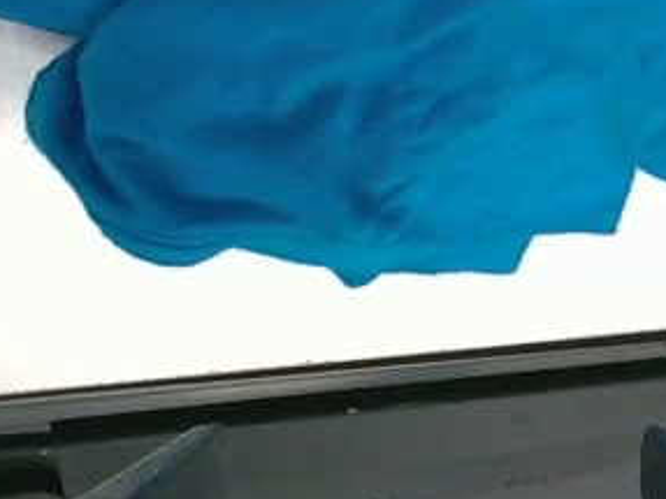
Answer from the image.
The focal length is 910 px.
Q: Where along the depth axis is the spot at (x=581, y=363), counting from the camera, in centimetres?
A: 35.3 centimetres
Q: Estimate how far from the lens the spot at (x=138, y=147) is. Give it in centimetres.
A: 21.0 centimetres
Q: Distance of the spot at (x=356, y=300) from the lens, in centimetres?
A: 29.0 centimetres
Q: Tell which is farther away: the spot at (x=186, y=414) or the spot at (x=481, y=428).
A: The spot at (x=481, y=428)
